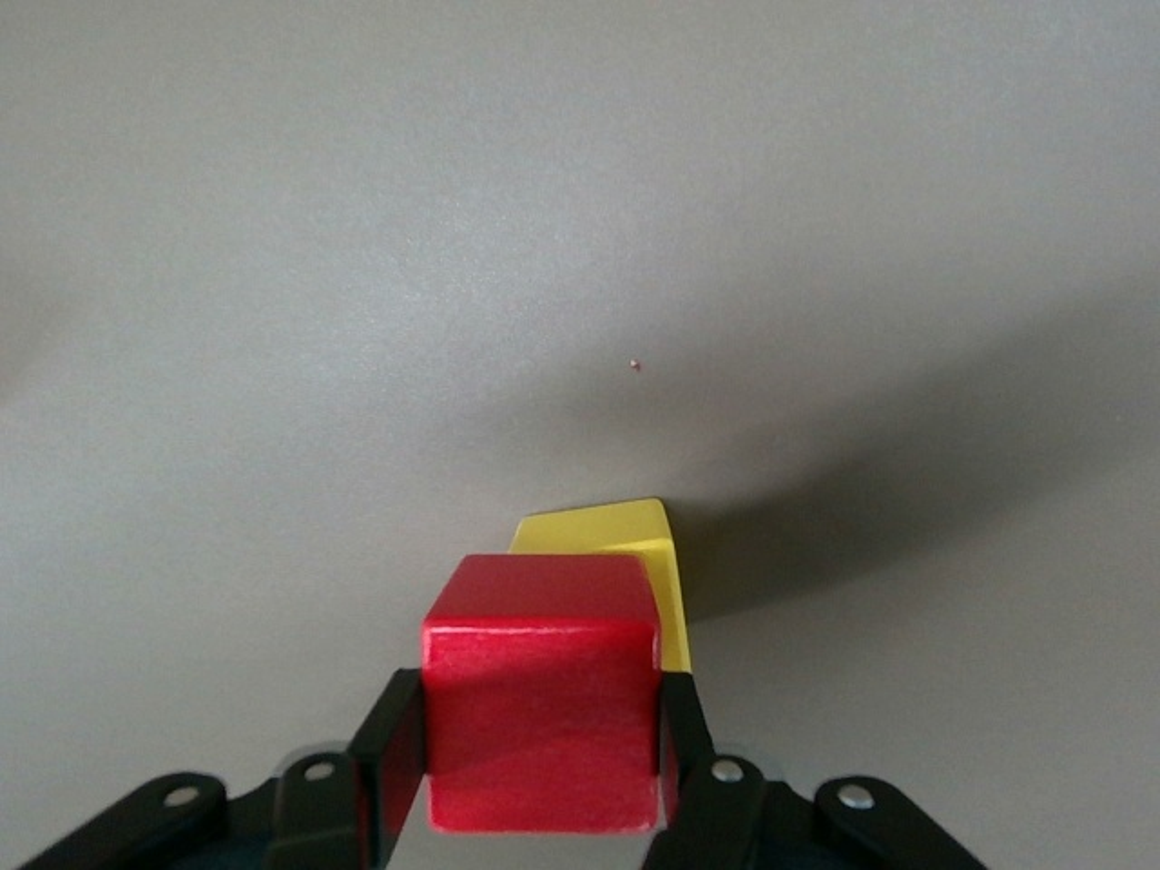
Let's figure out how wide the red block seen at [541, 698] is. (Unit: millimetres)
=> approximately 50 millimetres
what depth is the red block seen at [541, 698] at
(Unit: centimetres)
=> approximately 14.9 centimetres
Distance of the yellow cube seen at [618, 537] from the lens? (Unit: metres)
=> approximately 0.212 metres
